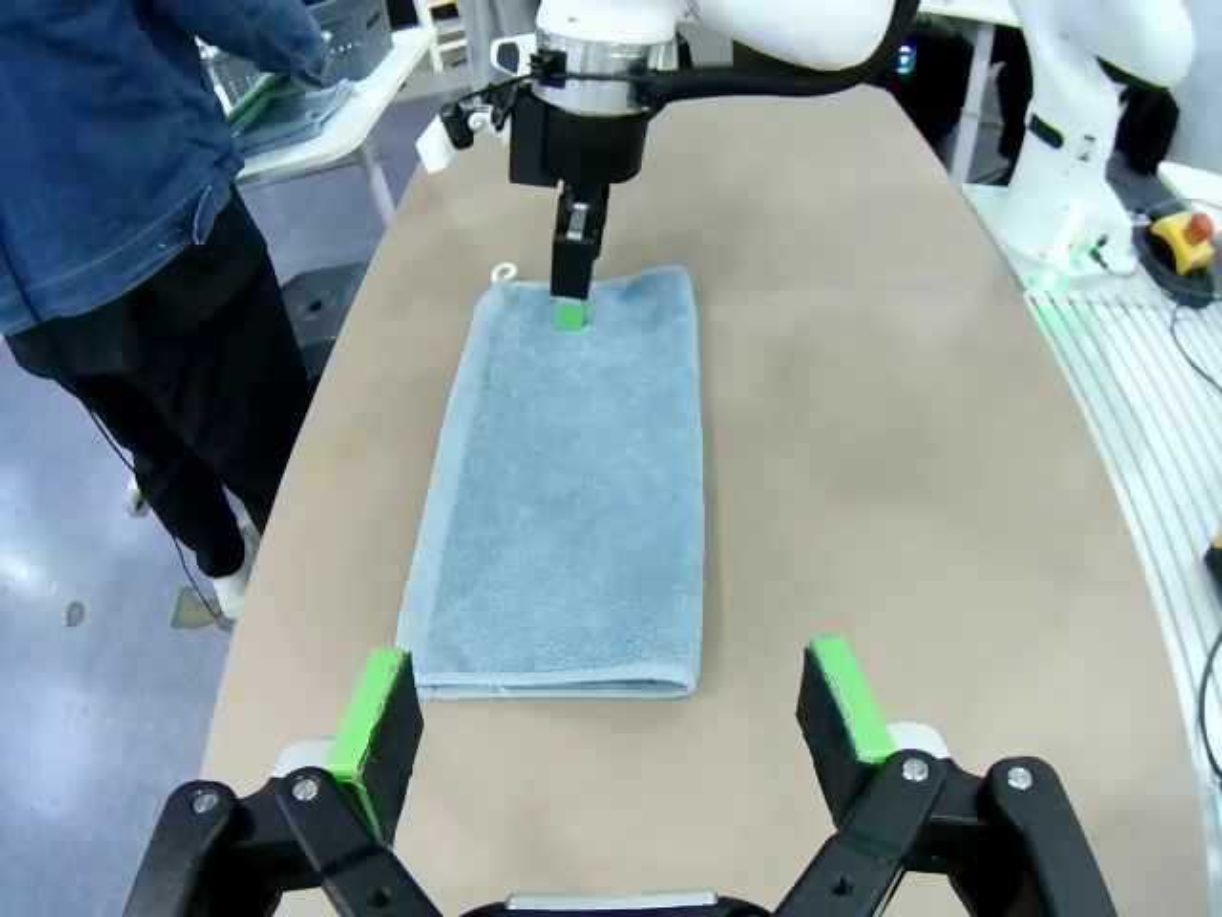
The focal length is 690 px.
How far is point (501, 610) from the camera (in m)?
0.393
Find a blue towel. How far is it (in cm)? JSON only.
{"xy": [558, 564], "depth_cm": 40.9}
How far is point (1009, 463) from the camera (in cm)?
42.0
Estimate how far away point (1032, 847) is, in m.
0.070
